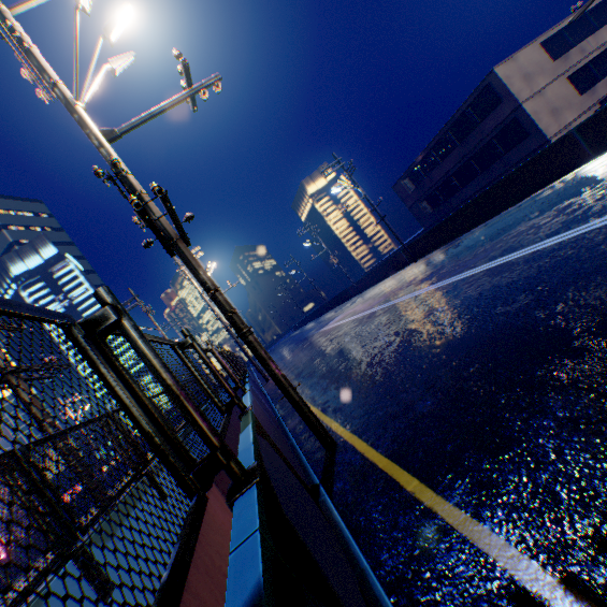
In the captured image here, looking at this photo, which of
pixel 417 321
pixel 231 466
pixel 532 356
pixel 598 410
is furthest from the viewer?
pixel 417 321

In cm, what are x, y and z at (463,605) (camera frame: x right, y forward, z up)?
(92, 195, -174)

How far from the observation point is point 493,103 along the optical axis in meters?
25.4

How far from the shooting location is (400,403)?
16.5 ft

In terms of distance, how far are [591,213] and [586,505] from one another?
7.18m

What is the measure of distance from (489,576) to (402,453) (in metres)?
1.79

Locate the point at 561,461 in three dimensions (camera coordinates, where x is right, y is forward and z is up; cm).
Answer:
(178, 238, -109)

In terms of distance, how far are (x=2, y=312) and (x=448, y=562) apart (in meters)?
2.84

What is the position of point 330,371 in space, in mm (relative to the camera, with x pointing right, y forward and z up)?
(820, 10642, -2116)

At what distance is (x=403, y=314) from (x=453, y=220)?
1171cm

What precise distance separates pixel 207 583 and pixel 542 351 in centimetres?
587

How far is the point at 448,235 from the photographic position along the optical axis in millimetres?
21053

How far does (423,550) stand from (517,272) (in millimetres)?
6020

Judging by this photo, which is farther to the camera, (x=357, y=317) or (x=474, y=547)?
(x=357, y=317)

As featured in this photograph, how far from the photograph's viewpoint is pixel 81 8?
509 centimetres

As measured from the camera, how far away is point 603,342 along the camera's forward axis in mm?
3227

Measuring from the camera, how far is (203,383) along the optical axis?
4.08 meters

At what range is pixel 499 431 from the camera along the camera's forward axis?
10.1ft

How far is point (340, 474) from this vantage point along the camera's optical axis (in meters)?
4.31

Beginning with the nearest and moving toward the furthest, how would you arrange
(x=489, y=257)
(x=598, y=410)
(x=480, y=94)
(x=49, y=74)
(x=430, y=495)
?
(x=598, y=410) < (x=430, y=495) < (x=49, y=74) < (x=489, y=257) < (x=480, y=94)

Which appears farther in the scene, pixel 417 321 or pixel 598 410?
pixel 417 321

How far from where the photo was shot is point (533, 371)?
3546 mm
